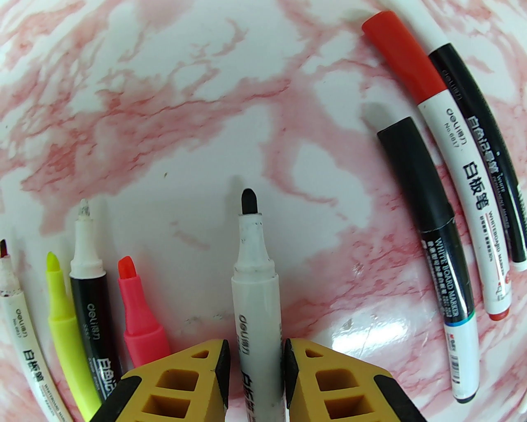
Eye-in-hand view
A graduated filter darkens the photo progressively toward its bottom edge. Which of the black cap at column 411, row 165 or the red cap at column 405, row 62 gets darkened more?
the black cap
Would an arrow drawn from the gripper pointing away from the black cap at column 411, row 165 aim to the right or left?
left
Is the horizontal gap from the red cap at column 405, row 62 to the right edge bigger than half the image width?
no
